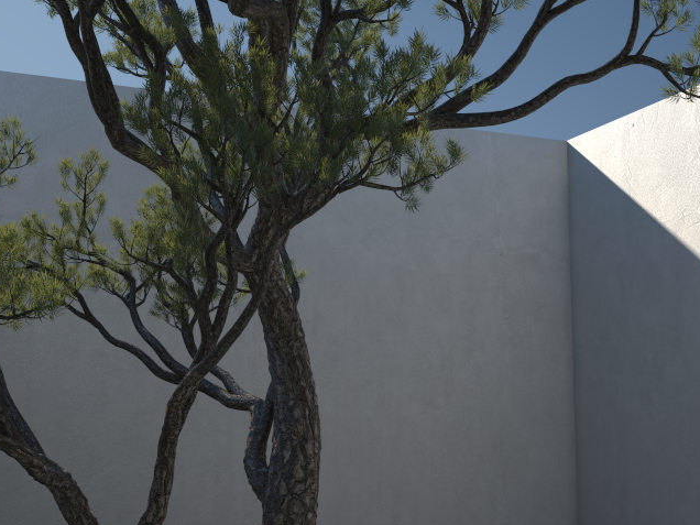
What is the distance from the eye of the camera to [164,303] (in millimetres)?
3394

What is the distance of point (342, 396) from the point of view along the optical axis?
5.96m

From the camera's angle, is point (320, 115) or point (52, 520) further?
point (52, 520)

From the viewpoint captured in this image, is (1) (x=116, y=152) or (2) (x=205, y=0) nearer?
(2) (x=205, y=0)

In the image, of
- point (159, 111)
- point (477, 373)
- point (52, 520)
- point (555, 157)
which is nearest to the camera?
point (159, 111)

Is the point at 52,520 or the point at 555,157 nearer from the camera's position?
the point at 52,520

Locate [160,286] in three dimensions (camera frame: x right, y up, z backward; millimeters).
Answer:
(-640, -83, -3311)

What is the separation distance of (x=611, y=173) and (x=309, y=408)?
167 inches

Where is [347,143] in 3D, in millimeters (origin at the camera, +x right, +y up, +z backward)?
(-5, 245, -2049)

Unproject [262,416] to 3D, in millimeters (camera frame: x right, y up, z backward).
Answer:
(-257, -452, -2840)

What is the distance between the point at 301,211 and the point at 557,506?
4890mm

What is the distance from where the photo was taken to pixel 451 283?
21.0 feet

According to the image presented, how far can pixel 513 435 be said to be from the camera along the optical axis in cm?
641

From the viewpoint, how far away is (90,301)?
17.9ft

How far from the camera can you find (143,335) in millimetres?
3133

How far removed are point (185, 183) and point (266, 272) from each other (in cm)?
27

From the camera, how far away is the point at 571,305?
674cm

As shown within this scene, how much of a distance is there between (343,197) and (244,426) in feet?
5.12

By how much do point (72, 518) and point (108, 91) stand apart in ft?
3.49

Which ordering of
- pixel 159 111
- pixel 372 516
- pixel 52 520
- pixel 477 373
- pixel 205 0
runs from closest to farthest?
1. pixel 159 111
2. pixel 205 0
3. pixel 52 520
4. pixel 372 516
5. pixel 477 373

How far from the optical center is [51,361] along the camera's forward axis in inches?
209

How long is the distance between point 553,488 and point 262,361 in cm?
223

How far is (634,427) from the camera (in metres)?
6.06
